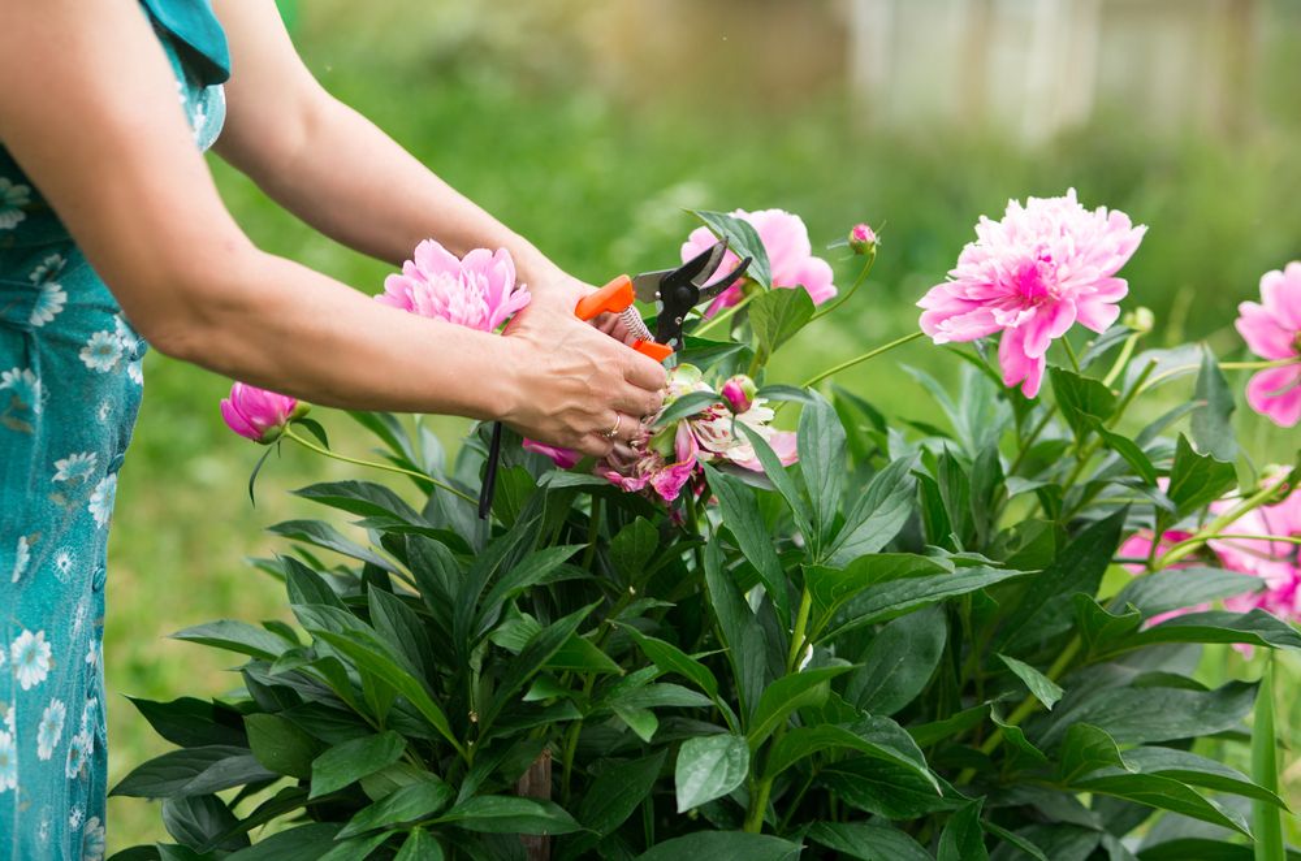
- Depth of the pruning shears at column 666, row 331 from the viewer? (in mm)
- Around 1381 mm.
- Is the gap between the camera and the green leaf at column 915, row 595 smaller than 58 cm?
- No.
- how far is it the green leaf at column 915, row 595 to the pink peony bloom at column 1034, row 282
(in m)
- Around 0.195 m.
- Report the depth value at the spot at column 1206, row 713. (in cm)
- Around 145.4 cm.
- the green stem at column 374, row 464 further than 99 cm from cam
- Yes.
